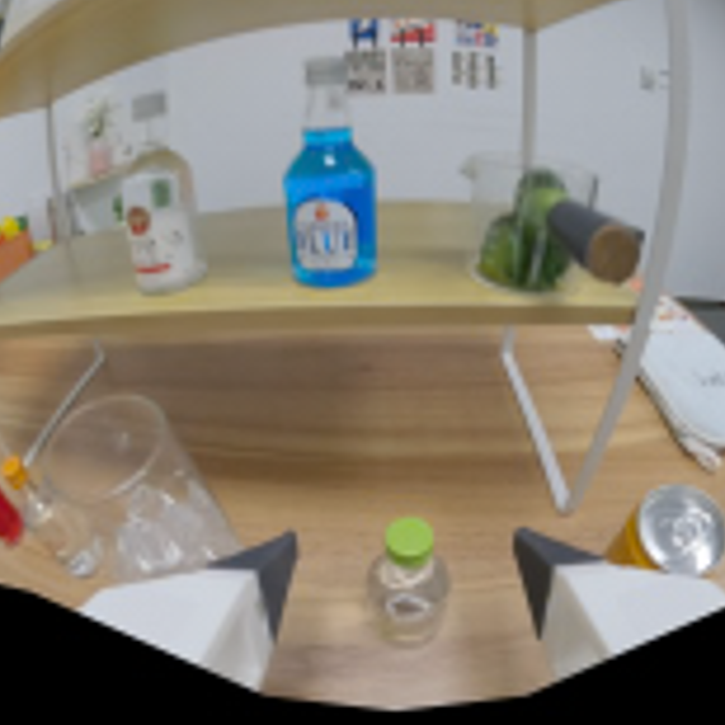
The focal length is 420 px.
For the log: distance between the small green-capped bottle seen at (411, 581) and the blue bottle seen at (331, 214)?
5.8 inches.

Please tell me the depth of the shelf seen at (317, 294) as seen from the camera.
6.8 inches.

camera to the blue bottle seen at (331, 214) distance pls
6.2 inches.

Camera-wise, the spot at pixel (402, 162) or the small green-capped bottle seen at (411, 581), which is closer?
The small green-capped bottle seen at (411, 581).

